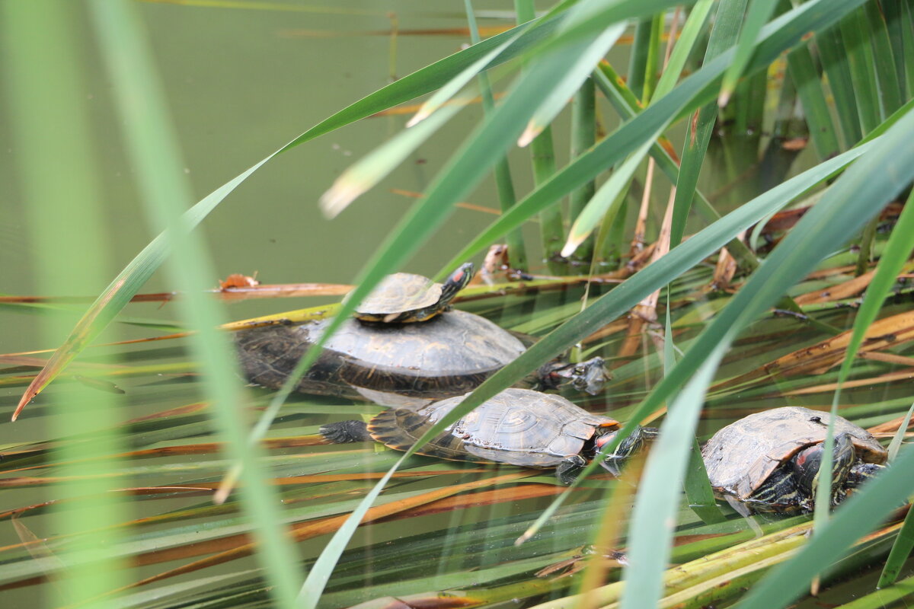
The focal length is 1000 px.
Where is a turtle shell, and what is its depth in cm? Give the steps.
Position in the image: (383, 357)
Edge pixels: (241, 360), (522, 352)
Size in pixels = √((522 − 241)² + (360 − 352)²) = 281 px
True size ≈ 26.6 cm
Depth = focal length × true size / size in pixels = 1000 × 26.6 / 281 = 94.7 cm
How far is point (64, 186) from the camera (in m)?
0.311
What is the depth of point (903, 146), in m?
0.395
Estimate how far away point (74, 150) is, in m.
0.312
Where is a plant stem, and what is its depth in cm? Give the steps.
Position in the image: (577, 147)
Edge pixels: (581, 259), (589, 78)
Size in pixels = √((589 − 581)² + (259 − 78)²) = 181 px
True size ≈ 18.3 cm
Depth = focal length × true size / size in pixels = 1000 × 18.3 / 181 = 101.1 cm
